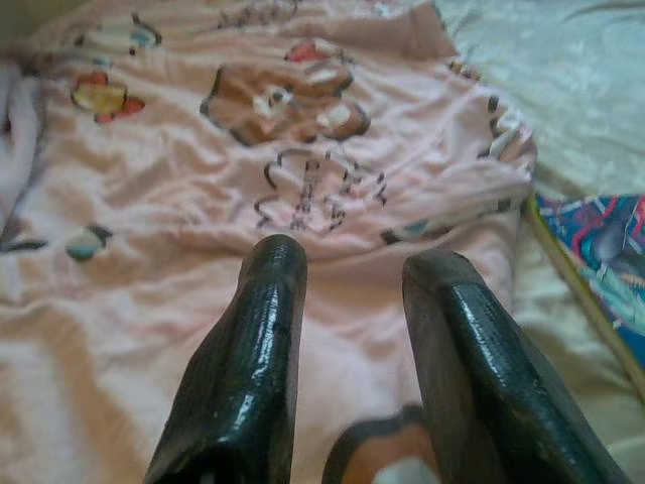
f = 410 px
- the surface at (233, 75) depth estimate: 21 in
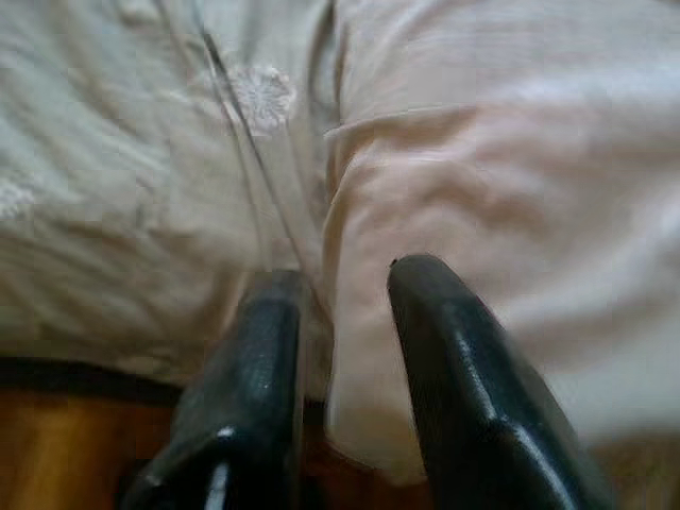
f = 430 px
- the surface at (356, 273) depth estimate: 8 in
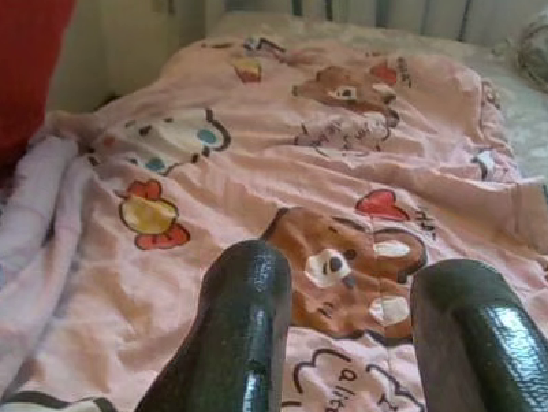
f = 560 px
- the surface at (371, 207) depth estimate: 27 in
